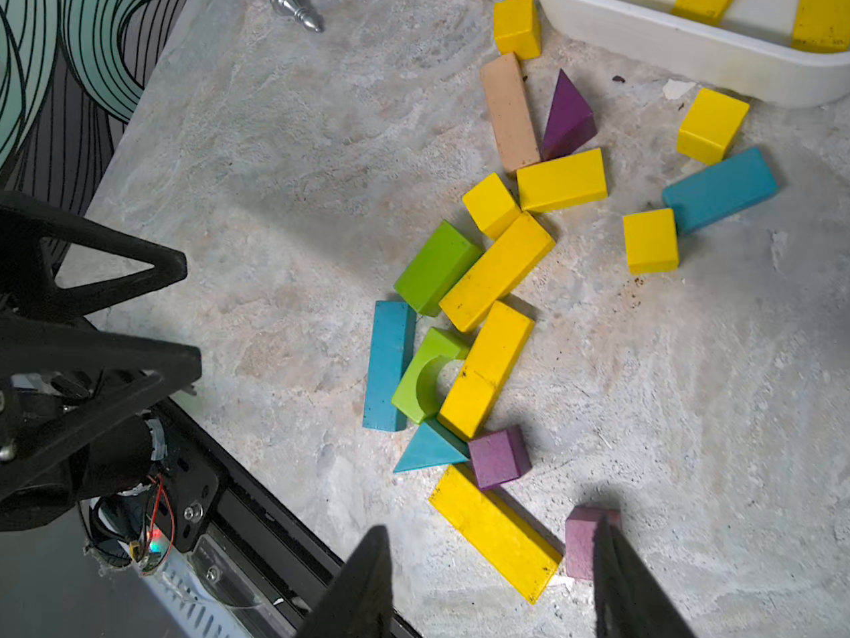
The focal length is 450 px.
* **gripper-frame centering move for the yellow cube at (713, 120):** right: 0.140 meters, up: 0.052 meters
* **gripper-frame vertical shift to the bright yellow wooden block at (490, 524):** down: 0.168 meters
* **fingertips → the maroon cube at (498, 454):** 0.195 meters
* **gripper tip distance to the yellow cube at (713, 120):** 0.275 meters
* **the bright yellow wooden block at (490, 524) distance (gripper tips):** 0.216 meters
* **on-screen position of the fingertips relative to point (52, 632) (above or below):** above
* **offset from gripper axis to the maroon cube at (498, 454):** right: 0.010 meters, down: 0.125 meters
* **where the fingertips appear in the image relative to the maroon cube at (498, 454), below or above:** below
